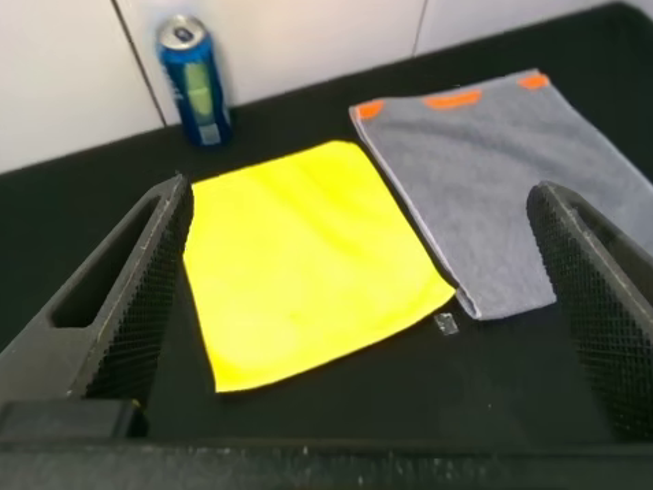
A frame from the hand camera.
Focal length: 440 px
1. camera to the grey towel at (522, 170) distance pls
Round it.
25 inches
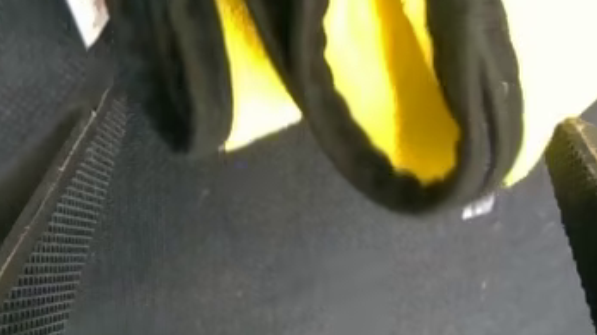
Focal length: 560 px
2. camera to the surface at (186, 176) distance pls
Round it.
6 inches
